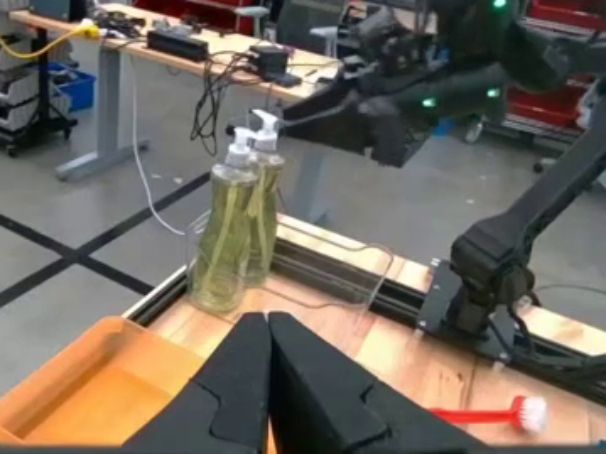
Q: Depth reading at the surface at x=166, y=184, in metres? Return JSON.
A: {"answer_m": 2.90}
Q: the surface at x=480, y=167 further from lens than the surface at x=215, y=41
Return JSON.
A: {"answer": true}
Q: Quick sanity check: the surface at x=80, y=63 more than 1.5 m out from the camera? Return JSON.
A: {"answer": true}
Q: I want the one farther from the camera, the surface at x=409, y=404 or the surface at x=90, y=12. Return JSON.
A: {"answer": "surface at x=90, y=12"}
